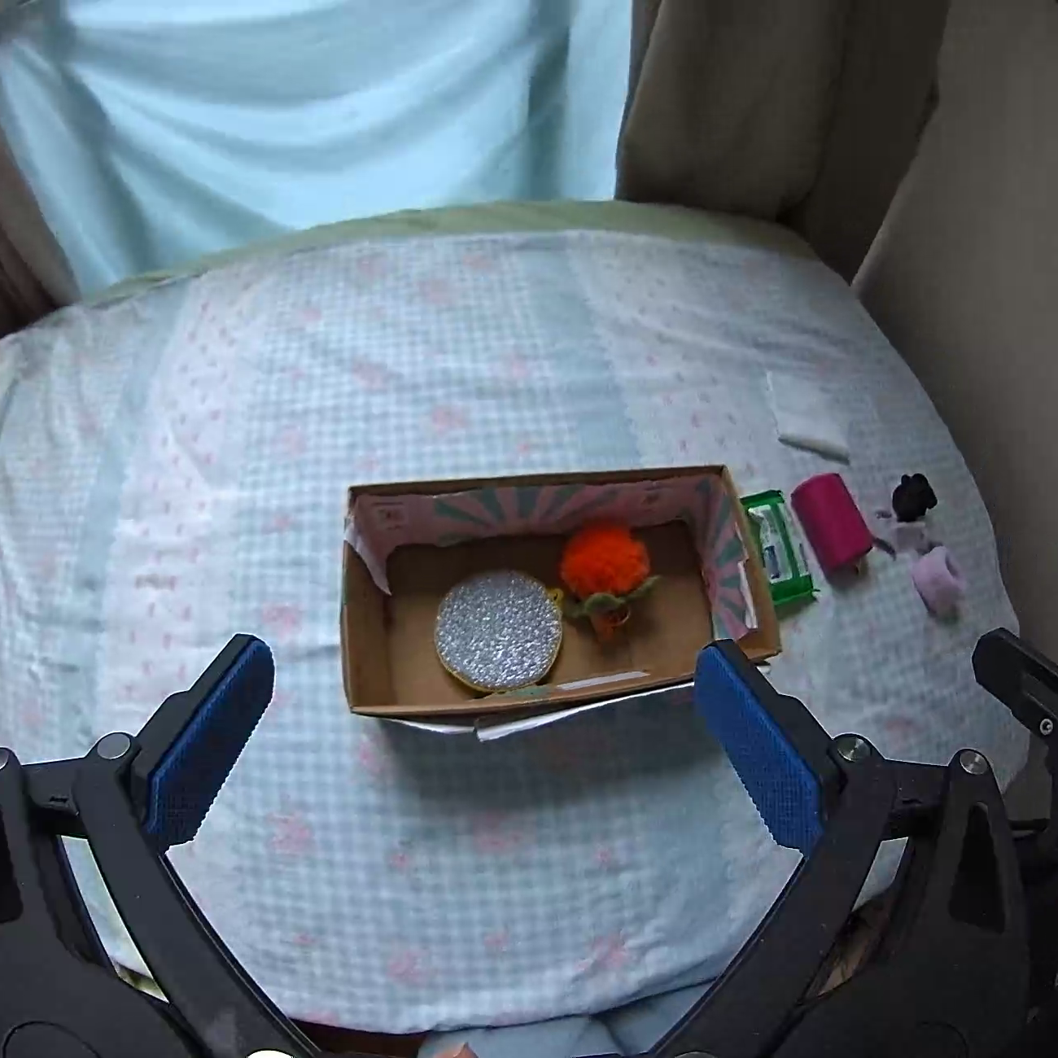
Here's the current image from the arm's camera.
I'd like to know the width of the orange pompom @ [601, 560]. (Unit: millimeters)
Somewhere near 74 mm.
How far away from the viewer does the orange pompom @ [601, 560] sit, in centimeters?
Estimated at 39.9 cm.
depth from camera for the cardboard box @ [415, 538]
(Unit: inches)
Looks like 17.6 in.
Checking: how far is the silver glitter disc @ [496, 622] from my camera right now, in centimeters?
41.3 cm or so.
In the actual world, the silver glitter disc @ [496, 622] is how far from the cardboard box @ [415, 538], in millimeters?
Estimated: 105 mm.
